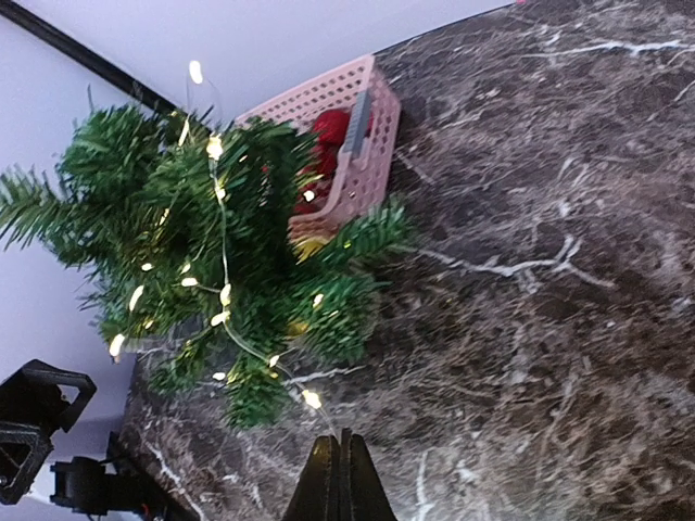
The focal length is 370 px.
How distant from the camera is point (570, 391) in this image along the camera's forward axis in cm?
20.9

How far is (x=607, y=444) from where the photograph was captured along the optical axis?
177mm

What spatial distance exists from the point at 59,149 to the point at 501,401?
2.743 ft

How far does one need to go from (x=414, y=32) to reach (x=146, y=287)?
1.757 feet

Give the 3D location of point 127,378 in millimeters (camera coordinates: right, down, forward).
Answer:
(-441, 246, 671)

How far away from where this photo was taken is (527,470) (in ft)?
0.67

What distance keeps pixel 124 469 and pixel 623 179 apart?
2.662 feet

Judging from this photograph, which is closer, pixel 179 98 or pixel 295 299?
pixel 295 299

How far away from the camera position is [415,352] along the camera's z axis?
11.79 inches

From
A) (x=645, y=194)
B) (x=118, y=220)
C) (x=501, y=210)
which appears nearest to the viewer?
(x=118, y=220)

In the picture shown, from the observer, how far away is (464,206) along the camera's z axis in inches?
12.69

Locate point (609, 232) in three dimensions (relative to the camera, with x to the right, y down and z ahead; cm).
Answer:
(20.5, -2.1, 22.8)

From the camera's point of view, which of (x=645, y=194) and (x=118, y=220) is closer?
(x=118, y=220)

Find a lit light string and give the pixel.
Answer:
[223, 294]

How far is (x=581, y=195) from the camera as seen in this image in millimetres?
252

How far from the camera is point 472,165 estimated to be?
332 mm

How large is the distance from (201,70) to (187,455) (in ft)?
2.29

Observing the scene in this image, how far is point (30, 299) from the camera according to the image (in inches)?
20.98
